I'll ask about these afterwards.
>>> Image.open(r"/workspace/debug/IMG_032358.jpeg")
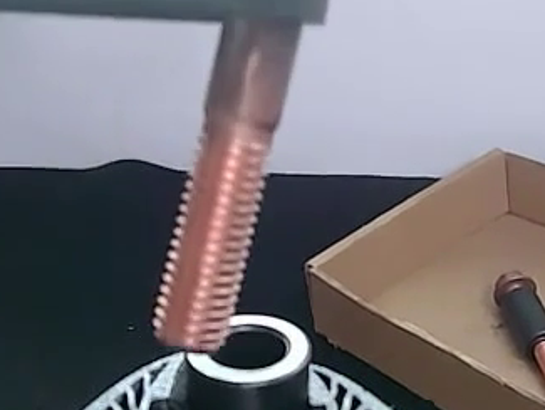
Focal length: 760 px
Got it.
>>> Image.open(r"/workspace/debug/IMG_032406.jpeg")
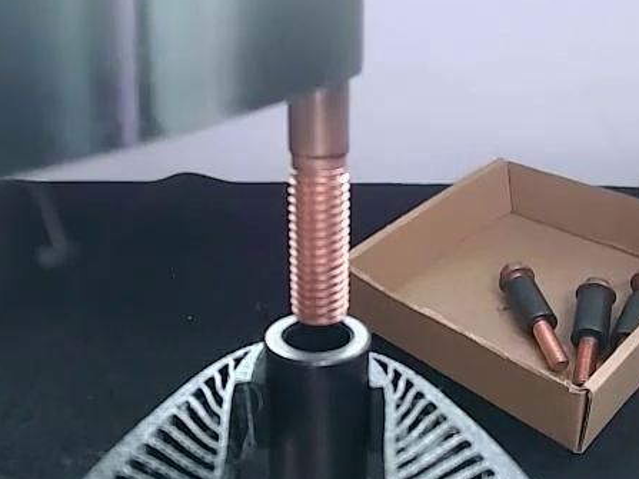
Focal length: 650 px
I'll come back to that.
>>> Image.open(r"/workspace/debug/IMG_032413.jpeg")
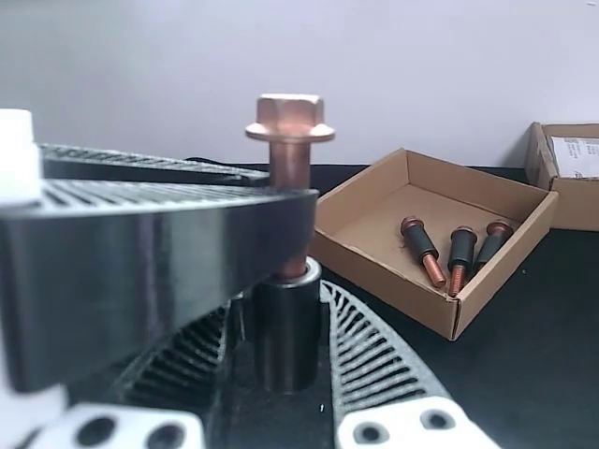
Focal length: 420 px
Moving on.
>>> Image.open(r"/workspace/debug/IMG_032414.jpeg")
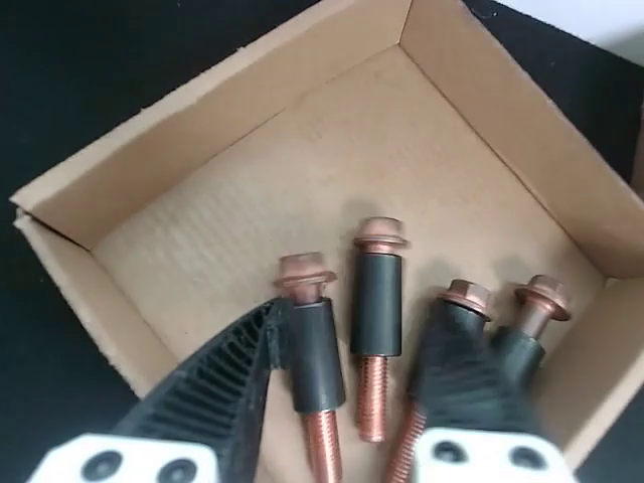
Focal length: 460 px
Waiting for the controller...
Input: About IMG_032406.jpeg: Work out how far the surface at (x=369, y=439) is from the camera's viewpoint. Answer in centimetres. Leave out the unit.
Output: 12.0
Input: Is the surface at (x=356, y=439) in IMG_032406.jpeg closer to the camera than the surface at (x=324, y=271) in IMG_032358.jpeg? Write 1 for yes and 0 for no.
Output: 1
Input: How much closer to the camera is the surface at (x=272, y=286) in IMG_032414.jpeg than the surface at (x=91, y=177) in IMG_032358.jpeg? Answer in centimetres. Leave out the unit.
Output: 42.1
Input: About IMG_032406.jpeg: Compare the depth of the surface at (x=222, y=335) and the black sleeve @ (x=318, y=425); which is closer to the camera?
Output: black sleeve @ (x=318, y=425)
